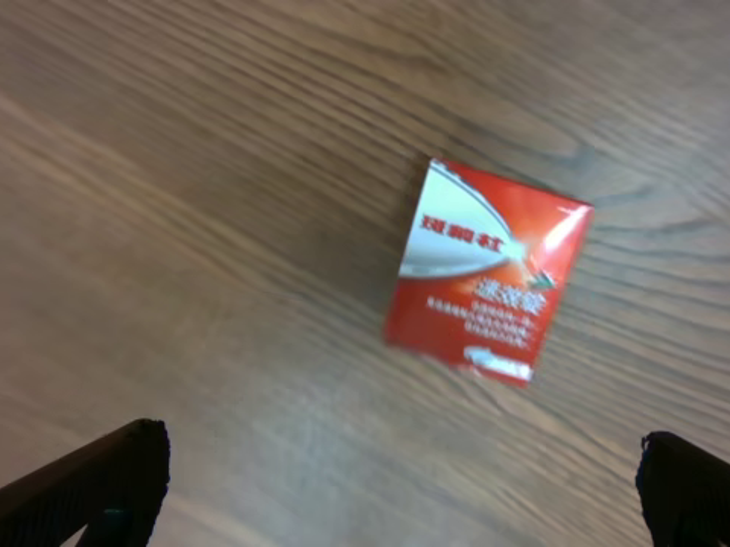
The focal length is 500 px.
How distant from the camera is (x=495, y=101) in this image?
0.227m

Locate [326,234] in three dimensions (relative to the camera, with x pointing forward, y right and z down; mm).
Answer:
(257, -19, -20)

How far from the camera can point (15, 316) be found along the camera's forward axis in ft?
1.000

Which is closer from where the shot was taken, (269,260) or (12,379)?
(269,260)

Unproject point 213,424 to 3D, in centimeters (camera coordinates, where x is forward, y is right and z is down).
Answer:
(29.3, -8.7, 8.8)

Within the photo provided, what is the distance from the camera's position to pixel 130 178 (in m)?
0.273

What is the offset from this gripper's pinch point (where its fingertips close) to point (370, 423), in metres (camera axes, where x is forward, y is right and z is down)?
(0.178, -0.003, 0.049)

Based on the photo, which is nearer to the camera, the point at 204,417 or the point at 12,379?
the point at 204,417

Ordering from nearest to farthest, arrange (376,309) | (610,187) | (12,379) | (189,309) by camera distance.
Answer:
(610,187) < (376,309) < (189,309) < (12,379)

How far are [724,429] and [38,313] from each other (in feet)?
1.254

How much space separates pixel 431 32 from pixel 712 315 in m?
0.191

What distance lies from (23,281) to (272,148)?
0.564ft

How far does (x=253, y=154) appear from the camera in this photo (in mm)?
256

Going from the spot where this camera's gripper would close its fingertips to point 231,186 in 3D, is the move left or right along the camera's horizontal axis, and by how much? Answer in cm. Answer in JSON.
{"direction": "left", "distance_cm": 7.5}

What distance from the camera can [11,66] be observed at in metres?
0.273

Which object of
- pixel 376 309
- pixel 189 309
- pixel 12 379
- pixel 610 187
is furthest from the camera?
pixel 12 379

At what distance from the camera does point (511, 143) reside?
0.753 ft

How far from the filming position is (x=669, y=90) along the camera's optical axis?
21.1 centimetres

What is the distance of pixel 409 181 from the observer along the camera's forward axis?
243 millimetres

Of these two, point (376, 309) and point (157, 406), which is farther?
point (157, 406)

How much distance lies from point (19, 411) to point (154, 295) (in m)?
0.125

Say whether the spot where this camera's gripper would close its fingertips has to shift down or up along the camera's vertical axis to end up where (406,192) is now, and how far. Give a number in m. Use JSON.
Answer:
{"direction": "up", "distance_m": 0.074}

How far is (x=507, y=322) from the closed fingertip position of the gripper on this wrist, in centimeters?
13.2

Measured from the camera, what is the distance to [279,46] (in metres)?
0.243

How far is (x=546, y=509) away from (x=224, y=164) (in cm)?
25.3

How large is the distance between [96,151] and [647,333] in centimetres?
30.0

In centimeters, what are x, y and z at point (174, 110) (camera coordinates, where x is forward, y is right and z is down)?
(26.0, -9.7, -8.4)
